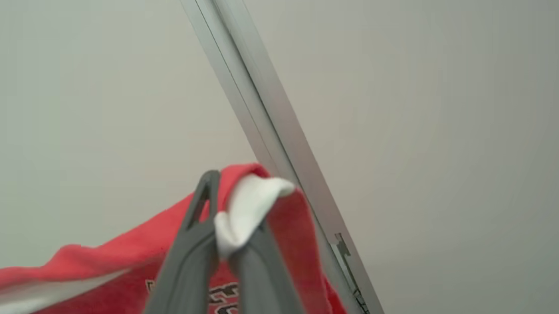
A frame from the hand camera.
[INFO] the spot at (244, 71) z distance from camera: 402 millimetres
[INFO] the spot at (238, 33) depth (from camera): 388 millimetres
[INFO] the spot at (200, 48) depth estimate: 401 millimetres
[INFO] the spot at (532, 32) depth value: 332 millimetres
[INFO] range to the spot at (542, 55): 336 millimetres
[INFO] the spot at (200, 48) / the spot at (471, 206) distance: 364 millimetres
